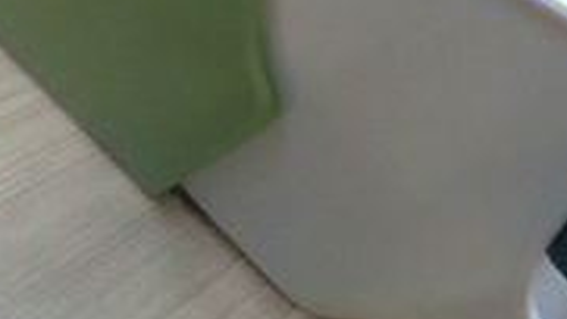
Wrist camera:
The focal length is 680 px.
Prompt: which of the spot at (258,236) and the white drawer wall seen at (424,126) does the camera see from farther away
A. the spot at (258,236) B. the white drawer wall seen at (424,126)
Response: A

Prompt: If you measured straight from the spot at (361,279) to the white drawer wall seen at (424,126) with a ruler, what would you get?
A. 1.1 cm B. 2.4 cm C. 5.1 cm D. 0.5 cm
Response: C

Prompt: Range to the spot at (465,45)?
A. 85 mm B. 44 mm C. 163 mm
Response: A

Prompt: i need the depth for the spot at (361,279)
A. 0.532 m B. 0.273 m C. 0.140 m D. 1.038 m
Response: C

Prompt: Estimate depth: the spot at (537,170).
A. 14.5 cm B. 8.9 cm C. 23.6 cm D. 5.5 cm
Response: B

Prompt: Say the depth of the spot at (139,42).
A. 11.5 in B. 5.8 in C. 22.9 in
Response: B

